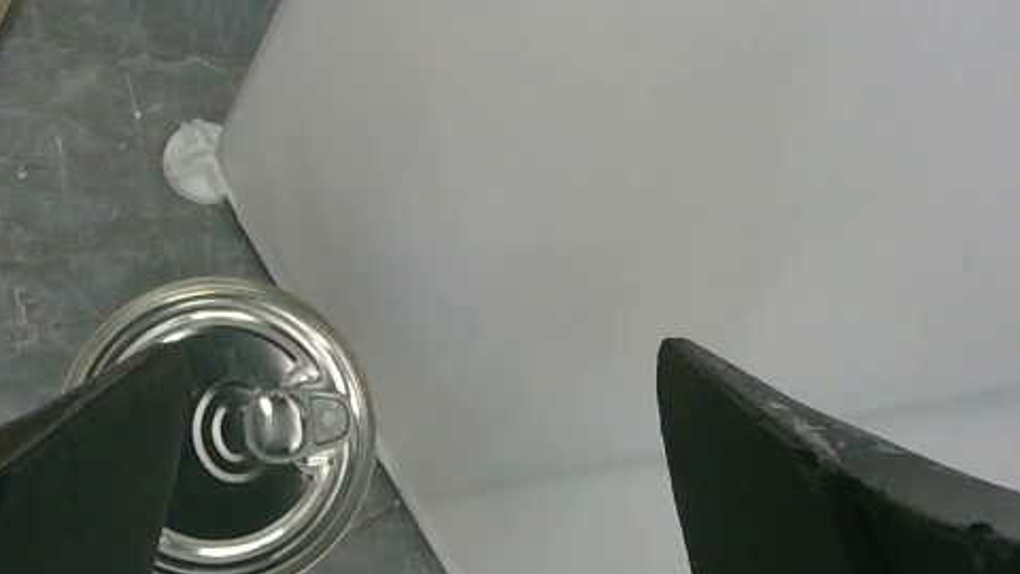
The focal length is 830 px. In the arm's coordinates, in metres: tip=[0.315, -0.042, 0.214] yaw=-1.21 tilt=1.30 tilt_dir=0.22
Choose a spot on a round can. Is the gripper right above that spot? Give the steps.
Round can: at (279, 441)
Where the gripper would land: (270, 442)
Offset right in the image ≈ 0.002 m
Offset up in the image ≈ 0.000 m
Image right, in the arm's axes = (cos(yaw), sin(yaw)) = (cos(-1.21), sin(-1.21)) = (0.353, -0.936)
Image up, in the arm's axes = (-sin(yaw), cos(yaw)) = (0.936, 0.353)
Move = offset right × image right + offset up × image up = 0.002 × (0.353, -0.936) + 0.000 × (0.936, 0.353) = (0.001, -0.002) m
Goal = tip + move = (0.315, -0.042) + (0.001, -0.002) = (0.316, -0.044) m
Length of the move = √(0.001² + (-0.002)²) = 0.002 m
Lined up (within 0.02 m)? 0.002 < 0.02, so yes
